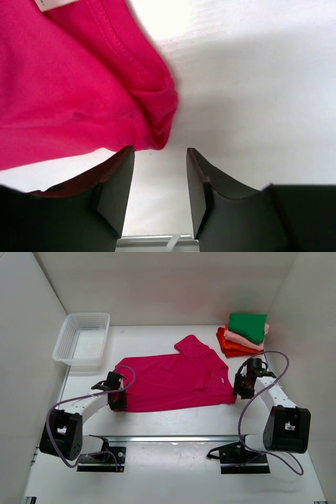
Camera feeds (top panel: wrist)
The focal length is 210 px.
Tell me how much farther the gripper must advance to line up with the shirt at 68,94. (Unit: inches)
1.9in

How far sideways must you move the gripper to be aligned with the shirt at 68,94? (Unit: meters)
0.077m left

